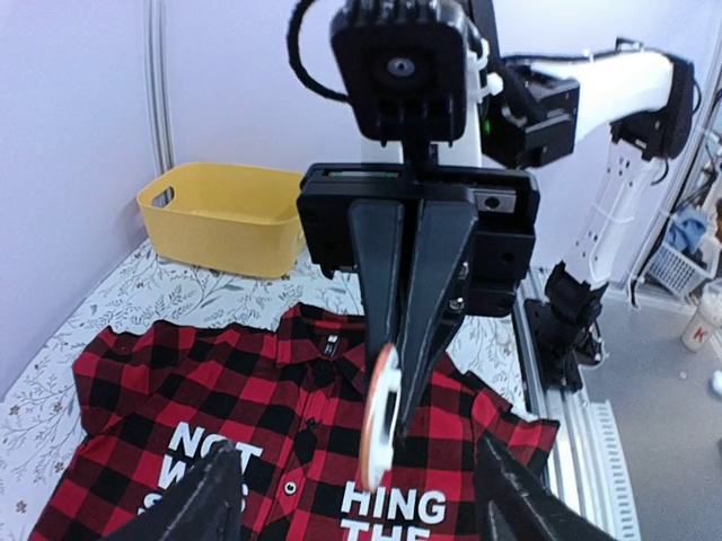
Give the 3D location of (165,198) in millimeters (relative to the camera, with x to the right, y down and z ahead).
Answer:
(-387, -133, 701)

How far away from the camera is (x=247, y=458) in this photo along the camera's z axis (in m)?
0.36

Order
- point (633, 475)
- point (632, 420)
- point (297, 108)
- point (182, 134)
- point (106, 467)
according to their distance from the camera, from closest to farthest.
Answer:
1. point (106, 467)
2. point (633, 475)
3. point (632, 420)
4. point (297, 108)
5. point (182, 134)

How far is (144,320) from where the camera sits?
52.1cm

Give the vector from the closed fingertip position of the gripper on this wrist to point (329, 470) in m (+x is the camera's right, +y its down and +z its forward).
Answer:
(-0.030, 0.168, 0.279)

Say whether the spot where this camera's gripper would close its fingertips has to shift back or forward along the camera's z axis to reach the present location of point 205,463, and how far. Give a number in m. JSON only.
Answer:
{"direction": "back", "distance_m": 0.017}

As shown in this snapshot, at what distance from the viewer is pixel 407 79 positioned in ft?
0.32

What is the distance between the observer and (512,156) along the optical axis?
221 millimetres

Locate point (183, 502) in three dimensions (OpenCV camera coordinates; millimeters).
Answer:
(-35, 47, 61)

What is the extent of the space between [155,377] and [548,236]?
2.383 ft

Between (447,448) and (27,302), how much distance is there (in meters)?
0.61

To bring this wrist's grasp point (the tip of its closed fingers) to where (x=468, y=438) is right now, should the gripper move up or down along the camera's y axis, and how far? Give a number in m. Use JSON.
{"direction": "down", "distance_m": 0.147}

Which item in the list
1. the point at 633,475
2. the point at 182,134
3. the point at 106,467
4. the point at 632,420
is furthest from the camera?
the point at 182,134

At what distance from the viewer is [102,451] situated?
0.34 m

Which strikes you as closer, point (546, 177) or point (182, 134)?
point (546, 177)

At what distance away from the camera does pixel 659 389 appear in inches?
19.08

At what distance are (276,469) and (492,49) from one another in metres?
0.41

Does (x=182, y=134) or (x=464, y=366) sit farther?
(x=182, y=134)

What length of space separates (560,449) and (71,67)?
87.4 centimetres

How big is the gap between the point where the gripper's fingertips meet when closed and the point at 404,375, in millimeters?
30

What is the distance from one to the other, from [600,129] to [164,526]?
2.469 ft

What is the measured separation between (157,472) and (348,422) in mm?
228

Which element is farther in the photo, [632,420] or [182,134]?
[182,134]

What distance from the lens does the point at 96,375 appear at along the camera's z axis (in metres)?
0.39

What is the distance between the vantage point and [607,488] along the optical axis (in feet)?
1.16

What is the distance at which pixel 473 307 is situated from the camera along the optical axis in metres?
0.17

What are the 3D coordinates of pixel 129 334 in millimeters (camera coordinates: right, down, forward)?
(-336, 101, 491)
